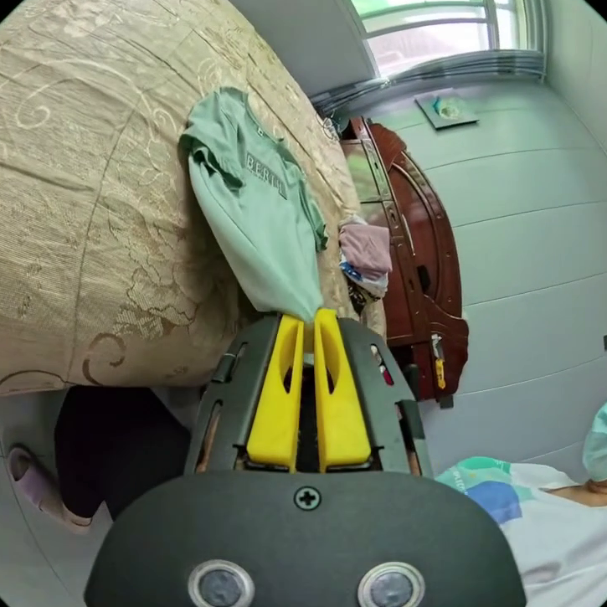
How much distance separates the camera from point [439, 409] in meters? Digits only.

1.35

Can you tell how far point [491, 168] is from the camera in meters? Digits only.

1.36

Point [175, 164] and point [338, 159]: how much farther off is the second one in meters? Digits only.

1.25

